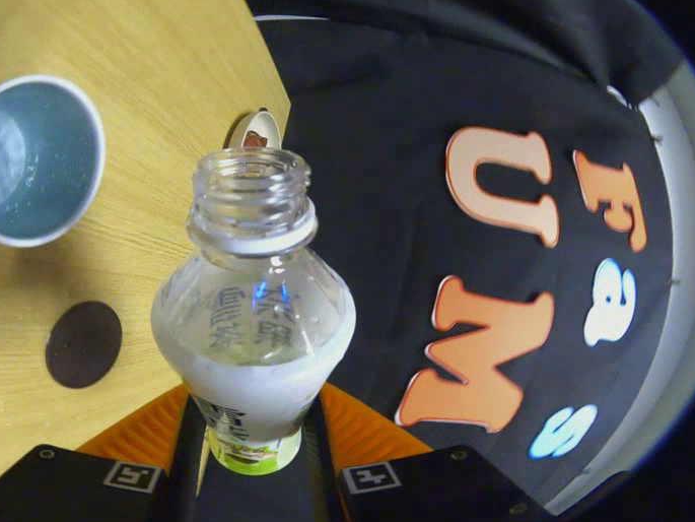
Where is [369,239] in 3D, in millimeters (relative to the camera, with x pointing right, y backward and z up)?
(46, -674, 50)

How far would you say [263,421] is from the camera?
9.8cm

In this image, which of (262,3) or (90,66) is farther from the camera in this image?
(262,3)

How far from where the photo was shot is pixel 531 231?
0.68m

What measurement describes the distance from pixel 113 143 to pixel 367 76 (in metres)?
0.75

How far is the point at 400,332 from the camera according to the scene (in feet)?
2.06

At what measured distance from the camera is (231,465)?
0.14 metres

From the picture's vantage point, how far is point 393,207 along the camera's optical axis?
0.69 m

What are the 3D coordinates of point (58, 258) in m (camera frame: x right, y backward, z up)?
(-0.248, -0.210, -0.001)

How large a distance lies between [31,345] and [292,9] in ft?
3.56

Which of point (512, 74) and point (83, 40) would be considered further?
point (512, 74)

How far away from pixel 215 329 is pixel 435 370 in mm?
615

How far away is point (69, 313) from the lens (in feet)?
0.75

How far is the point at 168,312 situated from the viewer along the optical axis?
0.260ft

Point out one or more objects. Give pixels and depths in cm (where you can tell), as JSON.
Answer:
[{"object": "round dark coaster", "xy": [82, 343], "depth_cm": 24.9}, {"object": "clear plastic bottle", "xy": [255, 304]}]

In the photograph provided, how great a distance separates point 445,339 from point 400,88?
0.69m

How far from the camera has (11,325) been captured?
0.523ft

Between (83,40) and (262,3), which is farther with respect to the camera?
(262,3)
